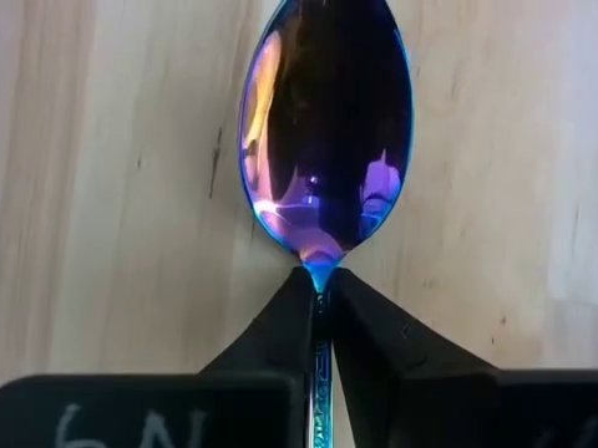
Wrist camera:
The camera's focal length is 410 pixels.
1. Camera distance of the spot at column 143, row 93, in millimetres? Leave out the unit.
105
2. Range to the spot at column 203, row 69, in millimetres? Leave out the unit.
106
3. What's the distance from my viewpoint to the spot at column 454, row 132, in millimetres? Leave out the unit.
112
4. The spot at column 378, row 337 — depth, in millimetres? Leave out the unit.
69
